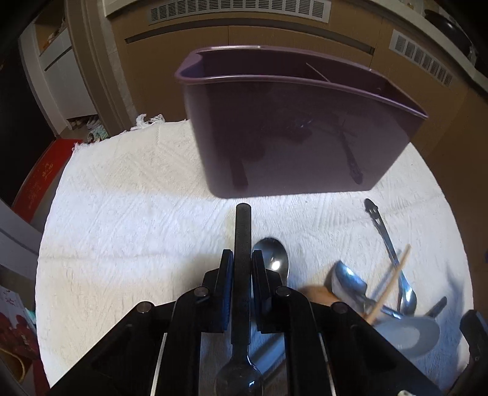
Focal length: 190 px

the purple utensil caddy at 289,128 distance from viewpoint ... 10.1 cm
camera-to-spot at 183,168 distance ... 18.0 cm
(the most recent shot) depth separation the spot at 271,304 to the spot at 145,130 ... 14.3 cm
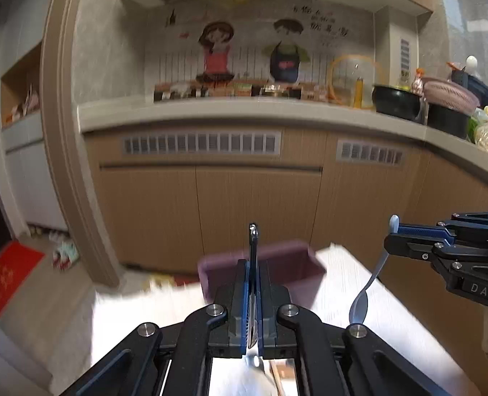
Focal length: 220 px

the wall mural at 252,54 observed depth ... 106.7 cm
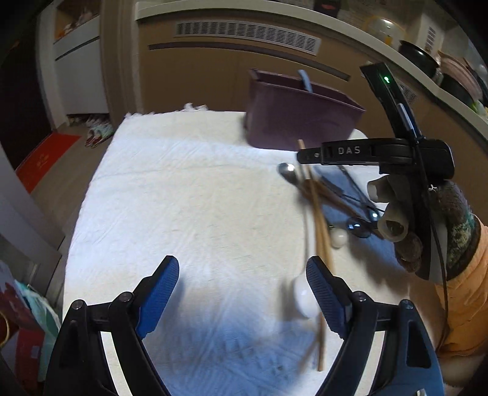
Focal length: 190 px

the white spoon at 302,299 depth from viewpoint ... 15.5 cm
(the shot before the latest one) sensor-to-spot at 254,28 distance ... 99.2 cm
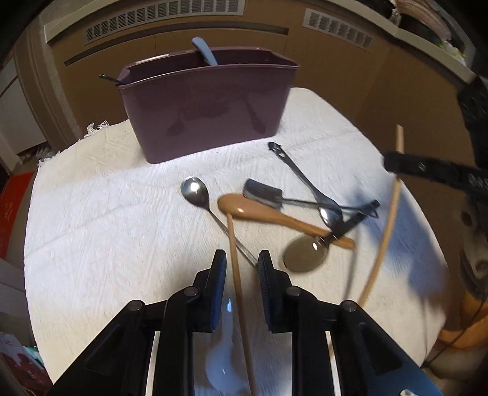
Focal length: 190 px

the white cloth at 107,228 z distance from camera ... 15.6 cm
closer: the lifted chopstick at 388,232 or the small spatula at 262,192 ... the lifted chopstick
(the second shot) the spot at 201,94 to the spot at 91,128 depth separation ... 26.2 cm
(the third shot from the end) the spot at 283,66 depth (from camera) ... 108.2 cm
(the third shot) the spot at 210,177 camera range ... 23.3 cm
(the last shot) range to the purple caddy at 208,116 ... 17.8 cm
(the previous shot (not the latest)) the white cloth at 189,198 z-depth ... 20.9 cm
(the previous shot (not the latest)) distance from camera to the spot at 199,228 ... 18.8 cm
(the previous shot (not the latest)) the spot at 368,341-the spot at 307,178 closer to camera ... the spot at 368,341
